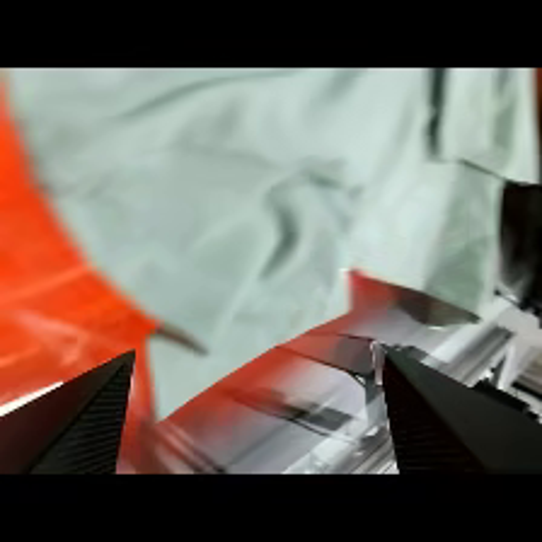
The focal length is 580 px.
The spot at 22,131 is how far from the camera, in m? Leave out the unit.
0.228
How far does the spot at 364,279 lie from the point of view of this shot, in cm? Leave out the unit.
49.4
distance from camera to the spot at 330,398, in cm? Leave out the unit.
52.9
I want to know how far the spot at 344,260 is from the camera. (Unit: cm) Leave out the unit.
43.3
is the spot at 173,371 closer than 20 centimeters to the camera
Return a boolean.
false
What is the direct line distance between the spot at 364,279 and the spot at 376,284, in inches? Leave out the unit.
1.0
